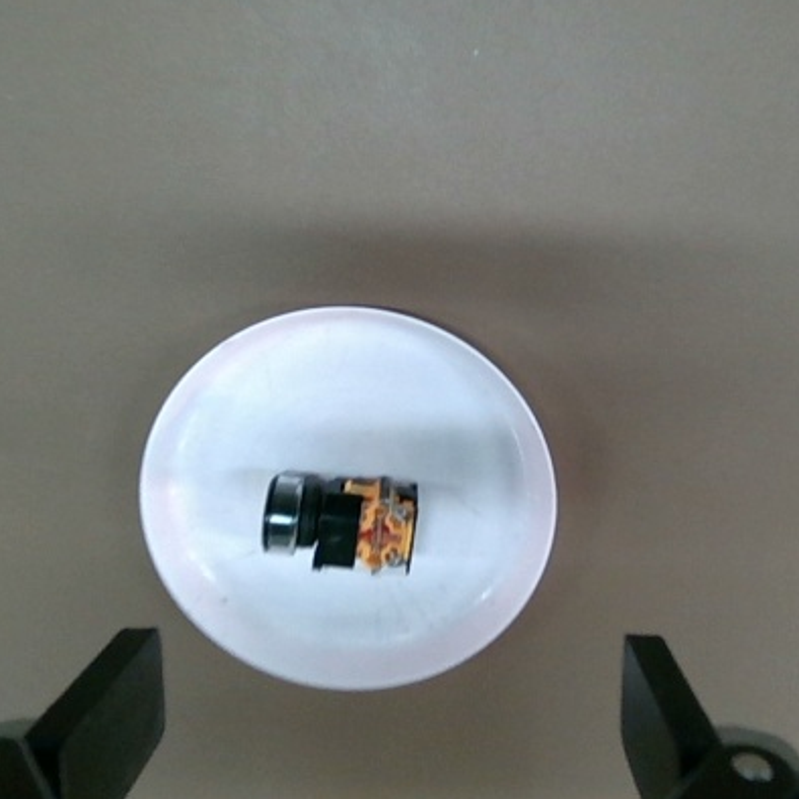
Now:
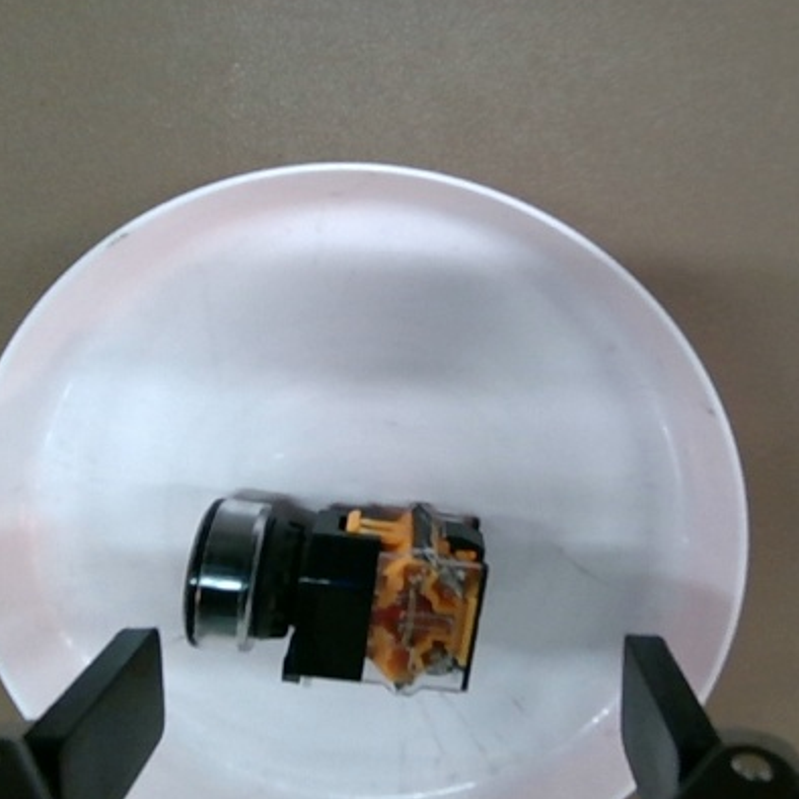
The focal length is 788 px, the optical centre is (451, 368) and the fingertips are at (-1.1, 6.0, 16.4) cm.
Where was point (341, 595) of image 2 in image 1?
[342, 525]
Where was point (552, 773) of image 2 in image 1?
[462, 626]
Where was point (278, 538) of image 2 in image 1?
[309, 496]
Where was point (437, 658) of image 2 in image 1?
[392, 557]
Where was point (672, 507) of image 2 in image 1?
[521, 478]
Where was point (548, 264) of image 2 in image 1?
[449, 352]
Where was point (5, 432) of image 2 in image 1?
[161, 444]
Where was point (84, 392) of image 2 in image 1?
[201, 419]
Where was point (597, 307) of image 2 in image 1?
[475, 373]
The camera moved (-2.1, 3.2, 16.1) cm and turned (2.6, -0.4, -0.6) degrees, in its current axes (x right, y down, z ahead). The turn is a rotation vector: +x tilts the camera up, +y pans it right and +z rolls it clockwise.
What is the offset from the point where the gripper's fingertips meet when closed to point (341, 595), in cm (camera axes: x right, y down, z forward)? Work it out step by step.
In image 1: (342, 525)
Lens distortion: small
Corrected for the turn = (342, 525) rotated by (-2.6, 0.4, 0.6) degrees = (345, 561)
Disparity in y = 561 - 595 = -34 px
Pixels from centre = 561 - 368 = 193 px
Depth = (focal length × move down - pixels from centre × move ahead) / disparity = (788 × 3.2 - 193 × 16.1) / (-34) = (2521.6 - 3107.3) / (-34) = -585.7 / (-34) = 17.2 cm
Right of the camera = (x - centre x) × depth / focal length = (341 - 451) × 17.2 / 788 = -2.4 cm
Down from the camera = (y - centre y) × depth / focal length = (595 - 368) × 17.2 / 788 = 5.0 cm
Offset = (right, down, depth) - fingertips = (-2.4, 5.0, 17.2) - (-1.1, 6.0, 16.4) = (-1.3, -1.0, 0.8) cm
Would closing now pinch that exact spot? maybe
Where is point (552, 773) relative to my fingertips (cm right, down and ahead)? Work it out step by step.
In image 1: (462, 626)
Lens distortion: small
Corrected for the turn = (462, 626) rotated by (-2.6, 0.4, 0.6) degrees = (465, 666)
Disparity in y = 666 - 773 = -107 px
Pixels from centre = 666 - 368 = 298 px
Depth = (focal length × move down - pixels from centre × move ahead) / disparity = (788 × 3.2 - 298 × 16.1) / (-107) = (2521.6 - 4797.8) / (-107) = -2276.2 / (-107) = 21.3 cm
Right of the camera ≈ 2.8 cm
Down from the camera ≈ 11.1 cm
Offset = (right, down, depth) - fingertips = (2.8, 11.1, 21.3) - (-1.1, 6.0, 16.4) = (3.9, 5.1, 4.9) cm
Would closing now pinch that exact spot? no
